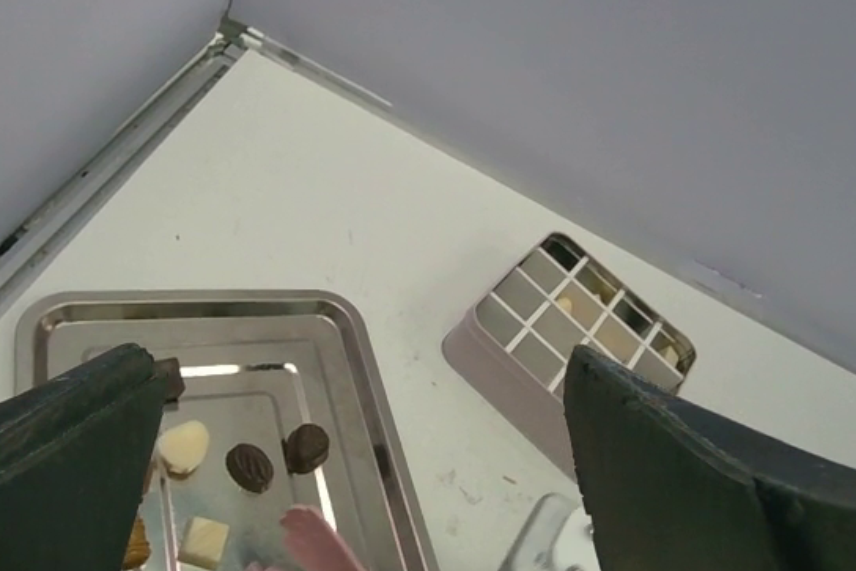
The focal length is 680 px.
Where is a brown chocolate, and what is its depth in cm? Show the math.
Position in the image: (250, 467)
Opposite edges: (232, 449), (268, 485)
Apparent span = √((268 - 232)² + (485 - 449)²) = 51 px
Physical span ≈ 3.5 cm
Distance from the camera = focal length × physical span / apparent span = 680 × 3.5 / 51 = 46.7 cm
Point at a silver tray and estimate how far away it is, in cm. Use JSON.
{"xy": [273, 353], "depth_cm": 53.2}
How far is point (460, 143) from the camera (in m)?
0.79
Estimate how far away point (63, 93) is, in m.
0.52
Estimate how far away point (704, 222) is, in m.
0.78
